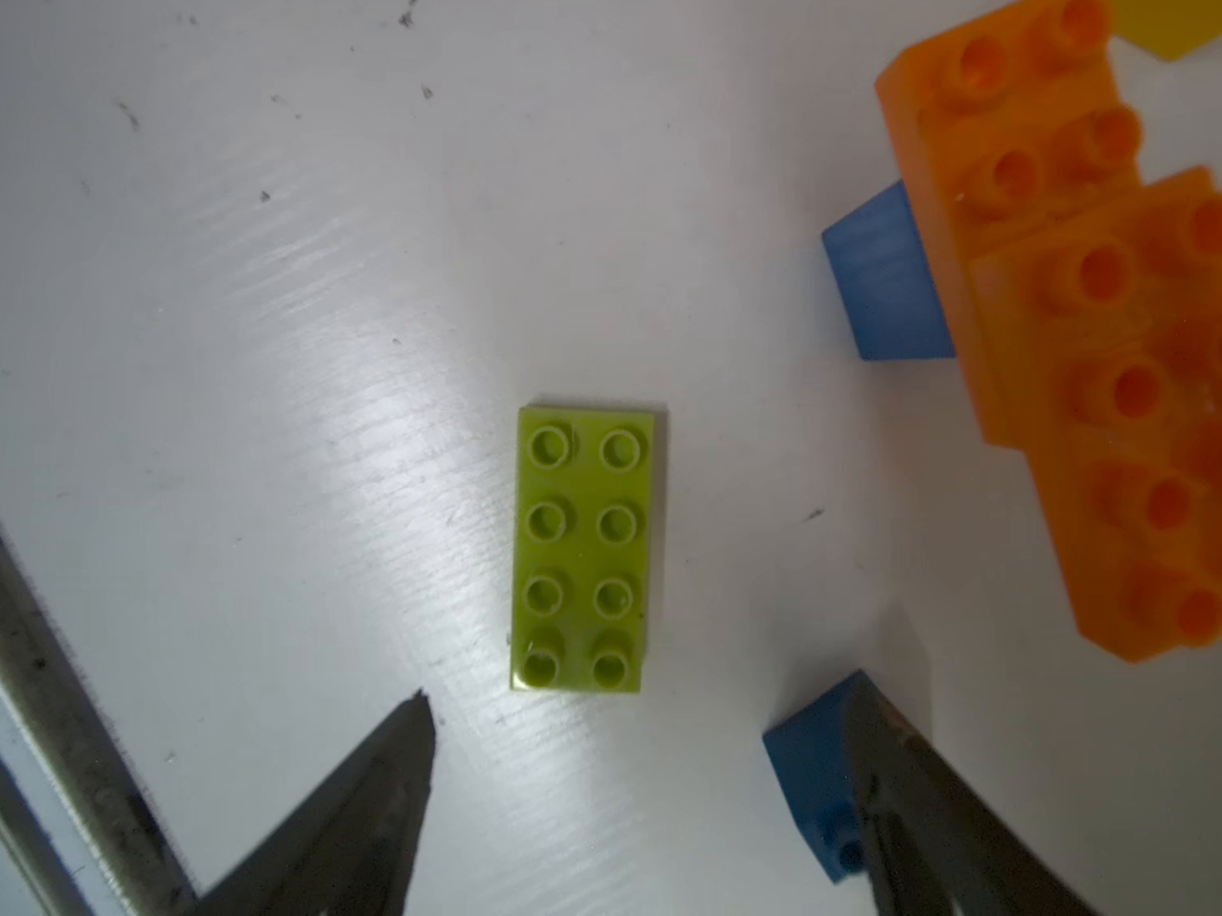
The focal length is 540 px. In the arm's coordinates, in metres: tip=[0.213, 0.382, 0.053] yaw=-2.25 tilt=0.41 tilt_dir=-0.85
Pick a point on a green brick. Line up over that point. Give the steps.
Green brick: at (585, 551)
Where the gripper would land: (622, 656)
Error right in the picture ≈ -0.009 m
Error up in the picture ≈ 0.022 m
Picture right, in the arm's axes = (cos(yaw), sin(yaw)) = (cos(-2.25), sin(-2.25)) = (-0.628, -0.778)
Picture up, in the arm's axes = (-sin(yaw), cos(yaw)) = (0.778, -0.628)
Move = error right × picture right + error up × picture up = -0.009 × (-0.628, -0.778) + 0.022 × (0.778, -0.628) = (0.023, -0.007) m
Target = tip + move = (0.213, 0.382) + (0.023, -0.007) = (0.236, 0.375) m
Distance to move = √(0.023² + (-0.007)²) = 0.024 m
Already lined up (within 0.02 m)? 0.024 ≥ 0.02, so no
